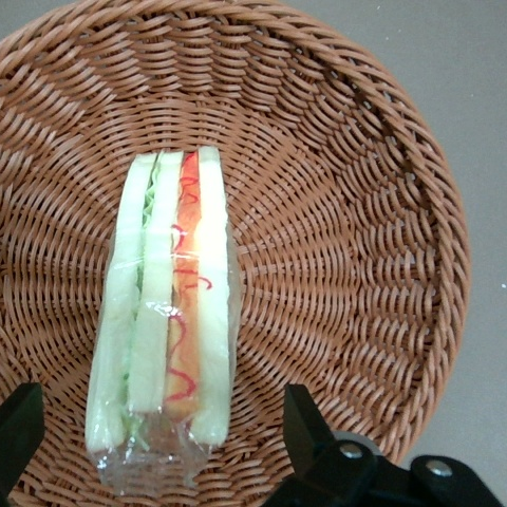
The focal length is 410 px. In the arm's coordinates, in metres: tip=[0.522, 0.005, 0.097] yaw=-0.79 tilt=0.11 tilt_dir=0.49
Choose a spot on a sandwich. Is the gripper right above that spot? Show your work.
Sandwich: pixel (163, 338)
Going straight down, the gripper lands at: (166, 390)
Gap right in the image ≈ 0.000 m
Gap up in the image ≈ 0.024 m
Image right, in the arm's axes = (cos(yaw), sin(yaw)) = (cos(-0.79), sin(-0.79)) = (0.704, -0.710)
Image up, in the arm's axes = (-sin(yaw), cos(yaw)) = (0.710, 0.704)
Move = gap right · image right + gap up · image up = 0.000 · (0.704, -0.710) + 0.024 · (0.710, 0.704) = (0.017, 0.017) m
Target = tip + move = (0.522, 0.005) + (0.017, 0.017) = (0.539, 0.022) m
Distance to move = √(0.017² + 0.017²) = 0.024 m
Lined up (within 0.02 m)? 0.024 ≥ 0.02, so no
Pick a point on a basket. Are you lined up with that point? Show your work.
Basket: pixel (363, 211)
Going straight down, the gripper lands at: (166, 390)
Gap right in the image ≈ 0.114 m
Gap up in the image ≈ 0.075 m
Image right, in the arm's axes = (cos(yaw), sin(yaw)) = (cos(-0.79), sin(-0.79)) = (0.704, -0.710)
Image up, in the arm's axes = (-sin(yaw), cos(yaw)) = (0.710, 0.704)
Move = gap right · image right + gap up · image up = 0.114 · (0.704, -0.710) + 0.075 · (0.710, 0.704) = (0.134, -0.028) m
Target = tip + move = (0.522, 0.005) + (0.134, -0.028) = (0.656, -0.023) m
Distance to move = √(0.134² + (-0.028)²) = 0.137 m
Lined up (within 0.02 m)? 0.137 ≥ 0.02, so no
